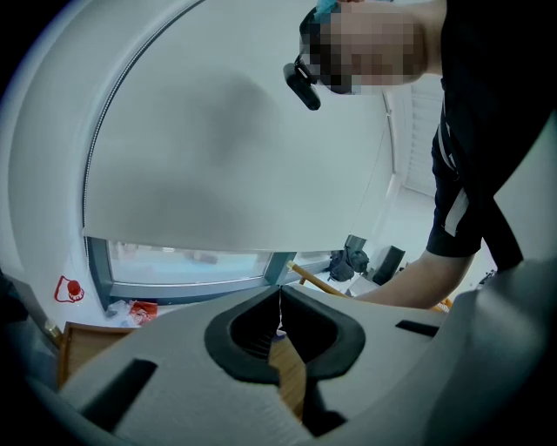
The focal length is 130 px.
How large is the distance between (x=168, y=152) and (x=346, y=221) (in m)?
1.247

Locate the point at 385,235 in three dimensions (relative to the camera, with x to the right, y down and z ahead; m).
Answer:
(2.772, 0.369, 2.867)

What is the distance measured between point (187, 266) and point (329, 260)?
143.8cm

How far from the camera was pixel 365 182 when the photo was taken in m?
1.131

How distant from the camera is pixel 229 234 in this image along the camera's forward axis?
17.01 inches

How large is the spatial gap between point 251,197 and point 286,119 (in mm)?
311

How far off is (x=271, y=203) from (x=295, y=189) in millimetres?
132

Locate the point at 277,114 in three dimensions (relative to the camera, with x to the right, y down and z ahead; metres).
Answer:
(-0.005, -0.365, 0.375)

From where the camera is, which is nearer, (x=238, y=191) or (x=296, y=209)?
(x=238, y=191)

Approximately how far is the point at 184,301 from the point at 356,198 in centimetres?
141.9

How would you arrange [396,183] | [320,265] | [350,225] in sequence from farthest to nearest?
[396,183], [320,265], [350,225]

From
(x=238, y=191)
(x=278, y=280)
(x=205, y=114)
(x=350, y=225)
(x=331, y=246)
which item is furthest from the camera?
(x=350, y=225)

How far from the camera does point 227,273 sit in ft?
2.589

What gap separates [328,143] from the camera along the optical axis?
588mm

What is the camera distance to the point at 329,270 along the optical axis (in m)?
1.467

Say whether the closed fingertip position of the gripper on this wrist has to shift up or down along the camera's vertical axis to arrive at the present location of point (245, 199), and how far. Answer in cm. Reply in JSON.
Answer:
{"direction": "up", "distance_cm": 12.5}

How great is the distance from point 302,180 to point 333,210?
1.366 ft

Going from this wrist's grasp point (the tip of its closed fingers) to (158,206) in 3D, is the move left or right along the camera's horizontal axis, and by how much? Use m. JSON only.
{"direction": "left", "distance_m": 0.317}

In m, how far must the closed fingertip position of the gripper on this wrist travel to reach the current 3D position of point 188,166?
0.355

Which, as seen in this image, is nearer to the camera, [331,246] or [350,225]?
[331,246]

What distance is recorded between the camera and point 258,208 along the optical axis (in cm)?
46.9

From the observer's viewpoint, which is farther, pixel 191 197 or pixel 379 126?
pixel 379 126

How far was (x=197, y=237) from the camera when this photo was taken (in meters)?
0.362

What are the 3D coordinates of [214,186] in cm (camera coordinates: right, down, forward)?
(-18.4, -9.9, 34.8)

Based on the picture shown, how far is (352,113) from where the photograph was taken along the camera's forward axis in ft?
2.108

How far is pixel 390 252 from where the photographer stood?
2.735 m

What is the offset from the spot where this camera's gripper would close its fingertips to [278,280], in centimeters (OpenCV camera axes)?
(-0.7, 33.6, 71.8)
